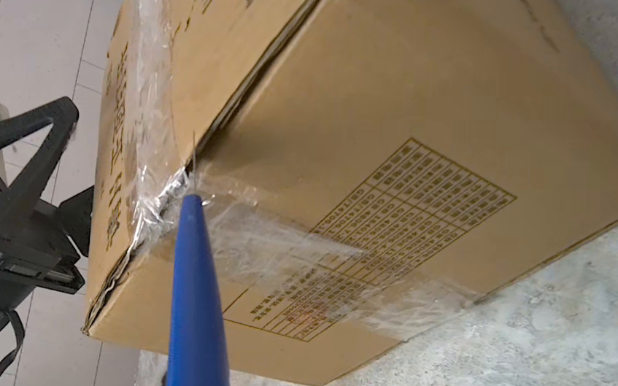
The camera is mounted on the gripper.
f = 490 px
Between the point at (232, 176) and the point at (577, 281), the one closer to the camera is the point at (232, 176).
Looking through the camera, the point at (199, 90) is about 19.0 cm away.
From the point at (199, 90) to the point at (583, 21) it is 21.1 cm.
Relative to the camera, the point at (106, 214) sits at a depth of 24.9 cm.
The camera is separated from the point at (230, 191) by 19.1 cm.
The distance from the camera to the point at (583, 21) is 30.8 cm.
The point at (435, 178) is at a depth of 21.3 cm.
